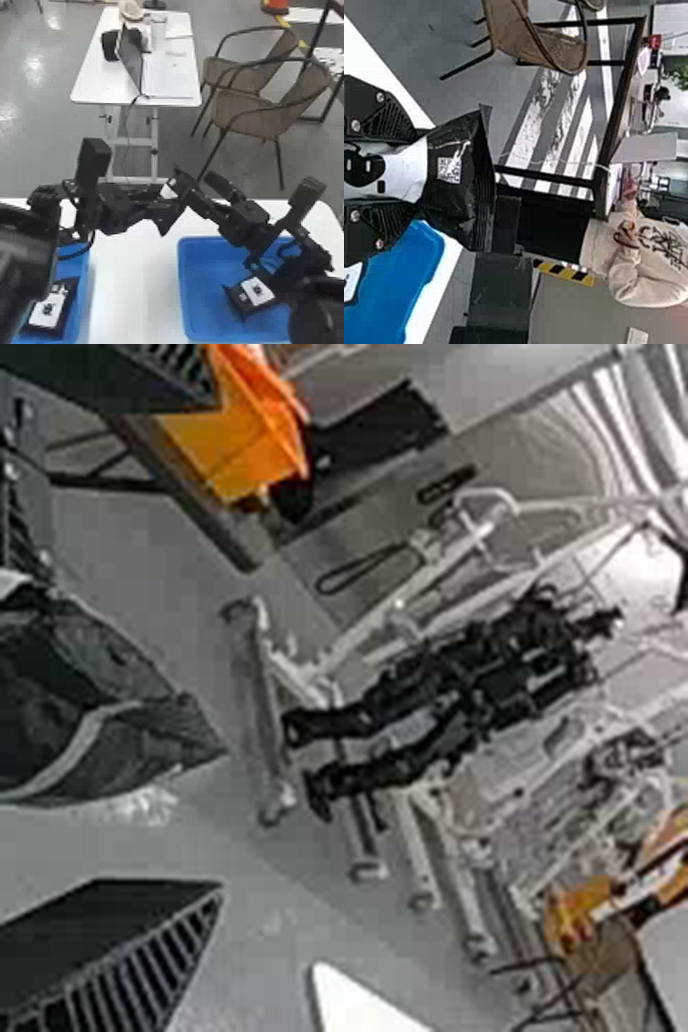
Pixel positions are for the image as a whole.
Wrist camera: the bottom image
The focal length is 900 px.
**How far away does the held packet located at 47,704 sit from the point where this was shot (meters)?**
Estimated at 0.193 m.

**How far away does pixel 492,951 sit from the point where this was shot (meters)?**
Estimated at 4.573 m.

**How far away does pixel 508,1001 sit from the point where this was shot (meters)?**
Estimated at 4.591 m.

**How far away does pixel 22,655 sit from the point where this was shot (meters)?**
Estimated at 0.195 m.

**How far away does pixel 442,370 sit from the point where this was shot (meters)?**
Estimated at 5.465 m.

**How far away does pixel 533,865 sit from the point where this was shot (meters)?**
Estimated at 5.599 m.

